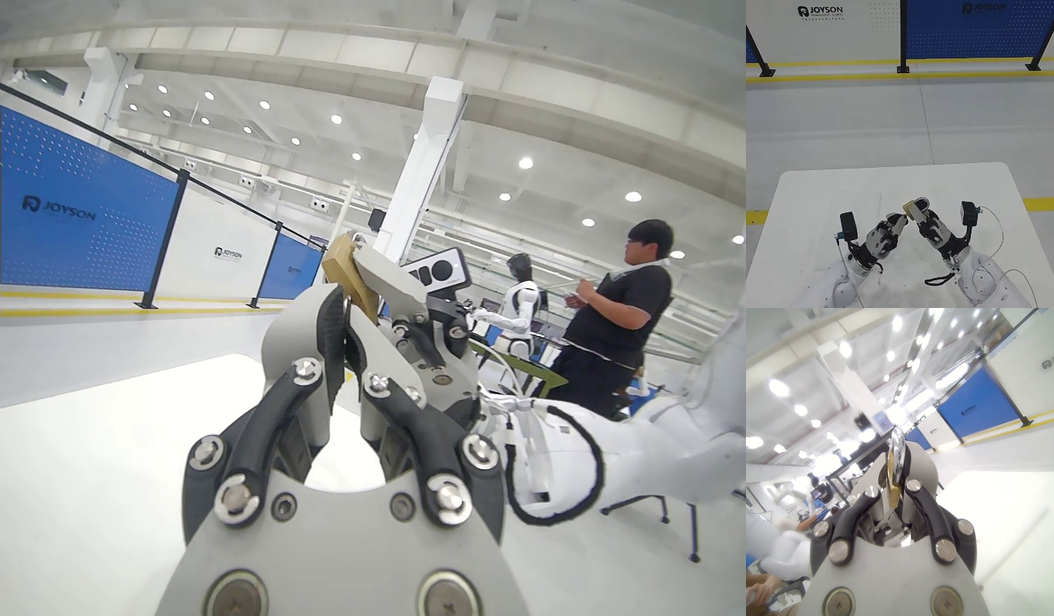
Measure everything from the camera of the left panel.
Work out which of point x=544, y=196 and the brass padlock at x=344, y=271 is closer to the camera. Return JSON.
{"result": "brass padlock at x=344, y=271"}
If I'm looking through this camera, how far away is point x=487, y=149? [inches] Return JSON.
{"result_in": 280.9}
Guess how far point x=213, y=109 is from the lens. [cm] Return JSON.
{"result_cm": 816.6}
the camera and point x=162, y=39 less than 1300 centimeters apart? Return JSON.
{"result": true}
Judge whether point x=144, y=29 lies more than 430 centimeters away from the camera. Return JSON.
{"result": true}
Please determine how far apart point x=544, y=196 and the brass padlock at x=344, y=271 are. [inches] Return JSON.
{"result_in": 387.8}
